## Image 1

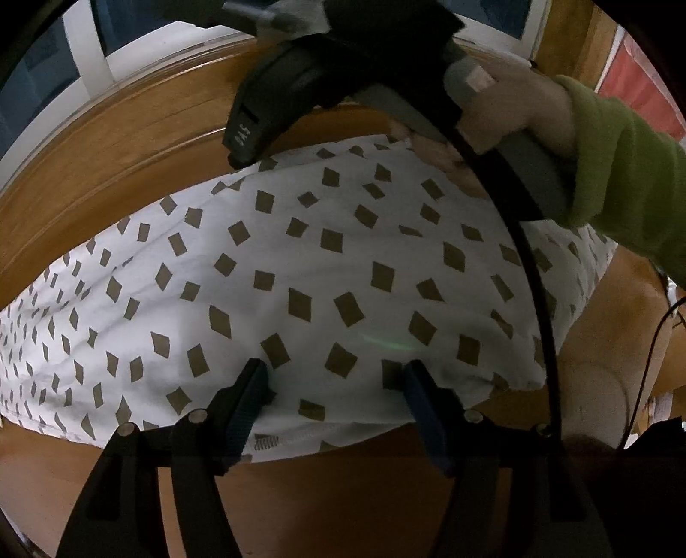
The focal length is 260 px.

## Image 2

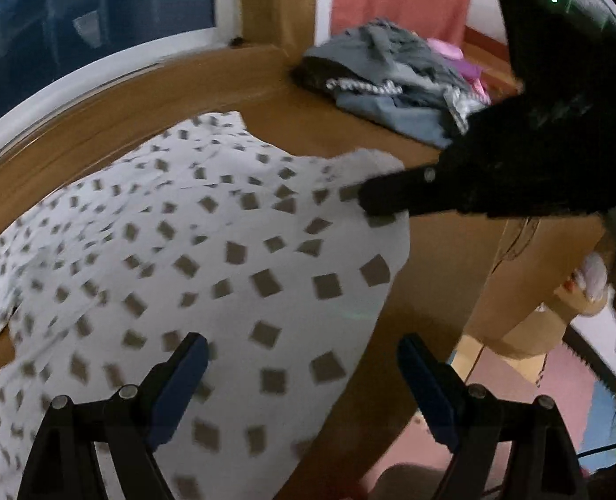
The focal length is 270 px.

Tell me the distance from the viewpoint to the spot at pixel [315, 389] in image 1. 11.6 cm
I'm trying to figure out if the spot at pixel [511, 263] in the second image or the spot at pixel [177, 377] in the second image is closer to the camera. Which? the spot at pixel [177, 377] in the second image
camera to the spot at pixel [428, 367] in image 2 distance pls 8.2 cm
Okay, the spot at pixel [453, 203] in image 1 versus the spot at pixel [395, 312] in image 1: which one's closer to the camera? the spot at pixel [395, 312] in image 1
